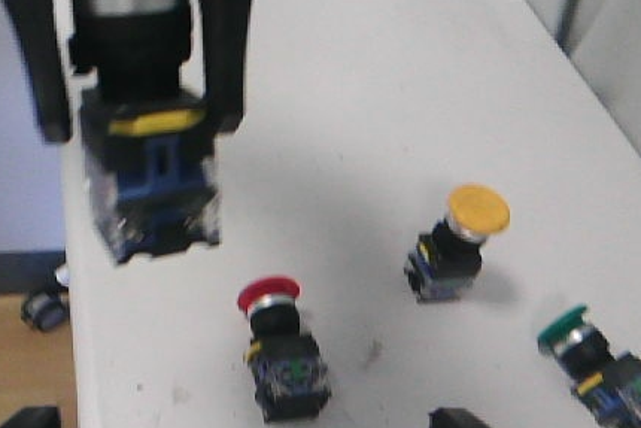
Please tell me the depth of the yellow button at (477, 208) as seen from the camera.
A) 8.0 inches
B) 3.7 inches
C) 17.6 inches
C
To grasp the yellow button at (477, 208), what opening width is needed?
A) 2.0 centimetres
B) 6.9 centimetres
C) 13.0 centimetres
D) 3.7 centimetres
D
